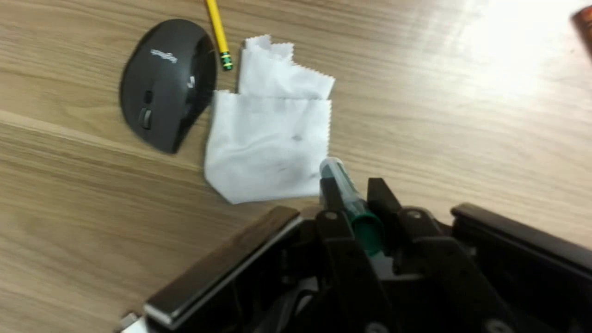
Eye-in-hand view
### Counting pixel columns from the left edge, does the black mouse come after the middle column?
no

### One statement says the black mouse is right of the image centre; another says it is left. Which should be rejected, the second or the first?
the first

